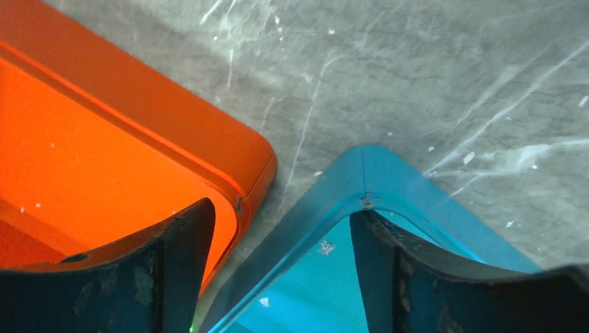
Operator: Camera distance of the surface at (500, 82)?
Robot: 5.4 in.
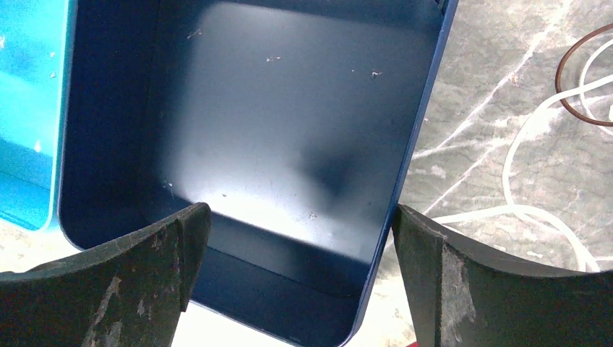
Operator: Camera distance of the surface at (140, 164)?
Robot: 9.0 in.
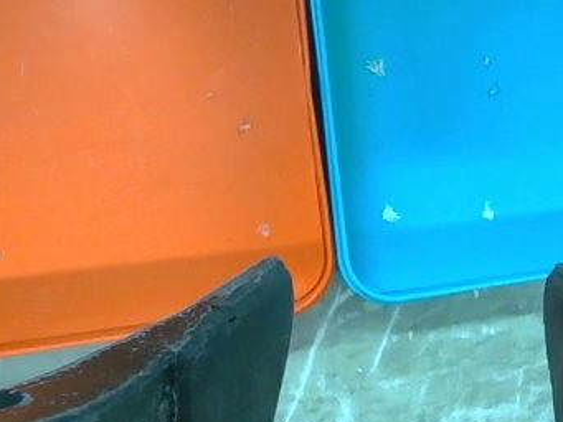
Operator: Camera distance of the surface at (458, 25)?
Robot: 13.7 in.
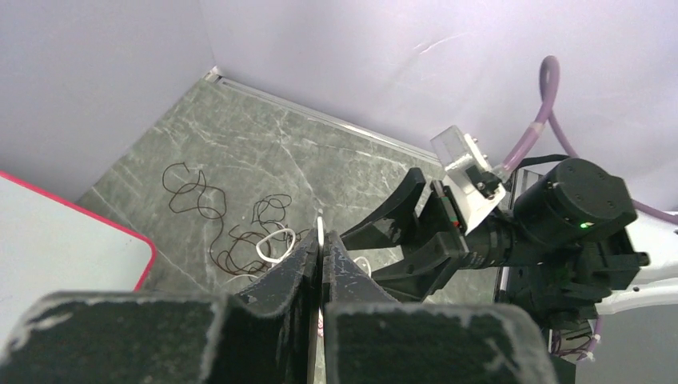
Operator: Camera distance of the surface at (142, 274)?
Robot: 19.3 in.
